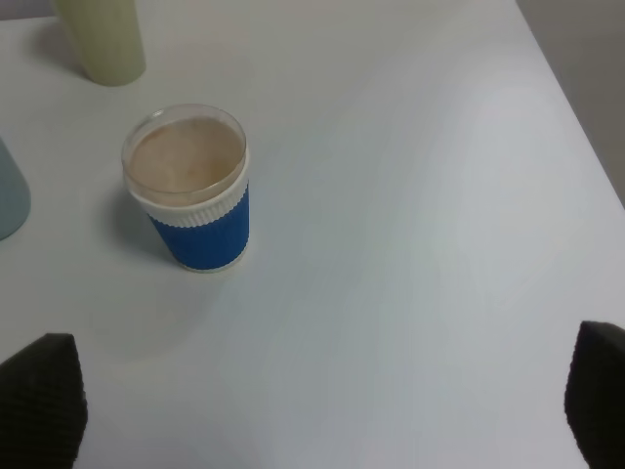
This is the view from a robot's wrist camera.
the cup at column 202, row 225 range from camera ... 0.345 metres
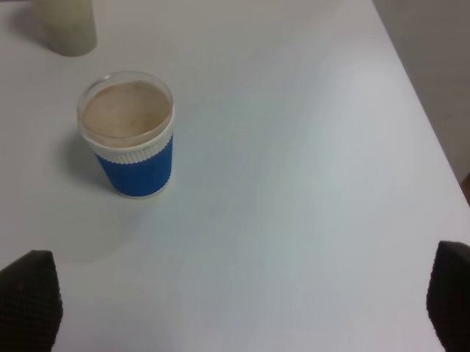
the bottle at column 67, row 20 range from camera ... 0.470 metres
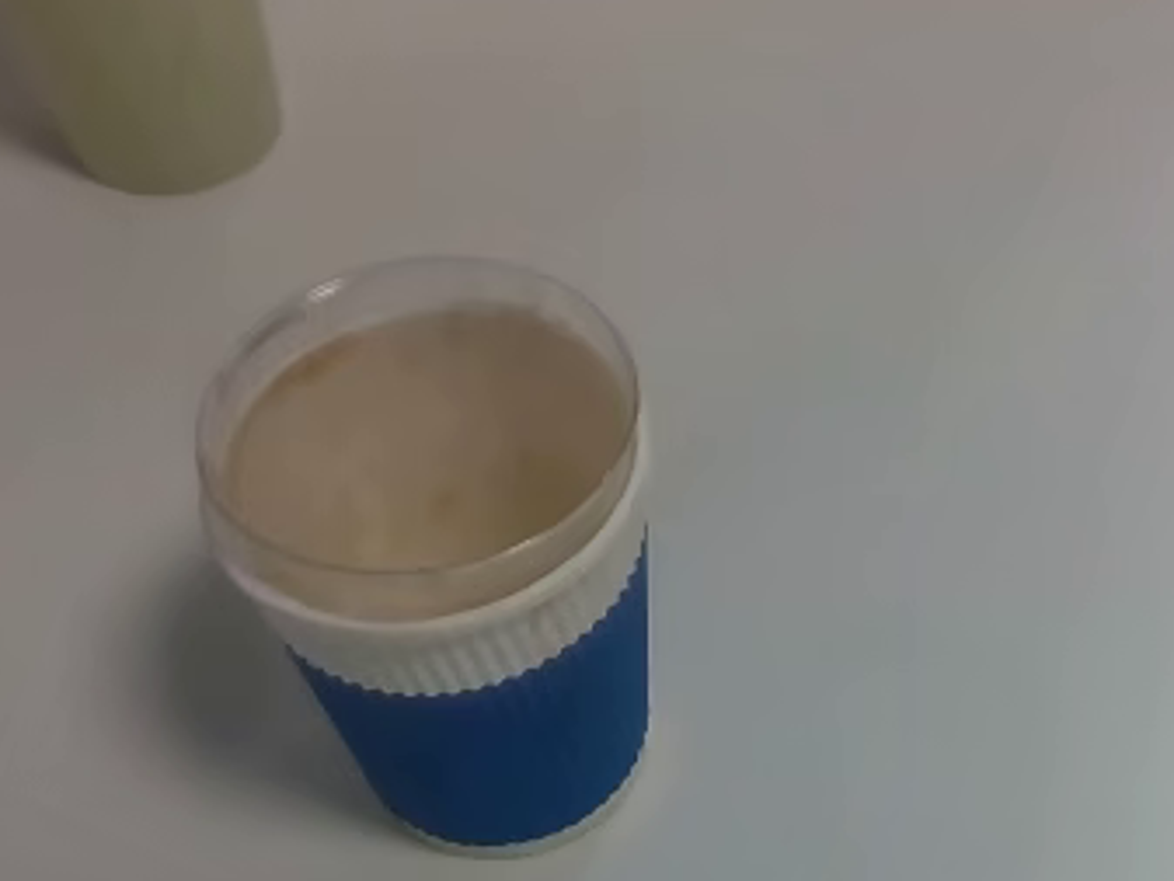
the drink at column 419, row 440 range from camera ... 0.367 metres
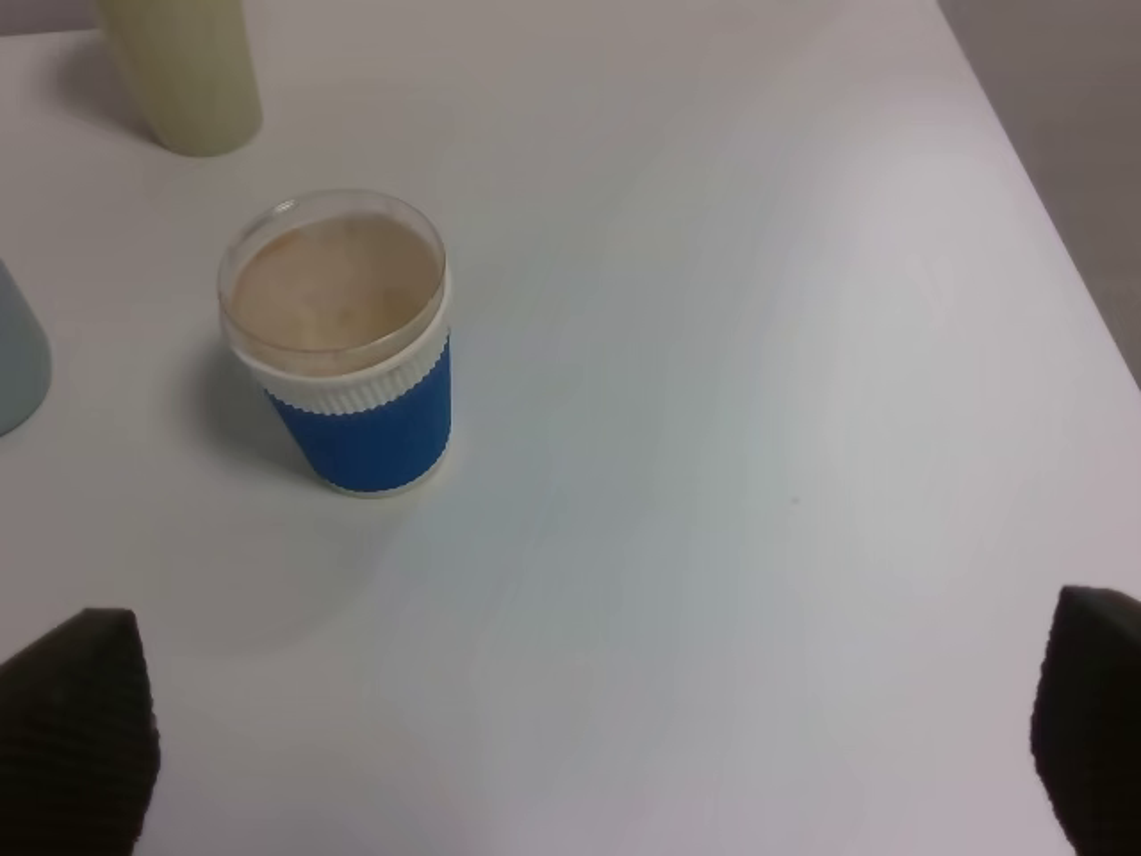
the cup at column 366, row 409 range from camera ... 0.344 metres
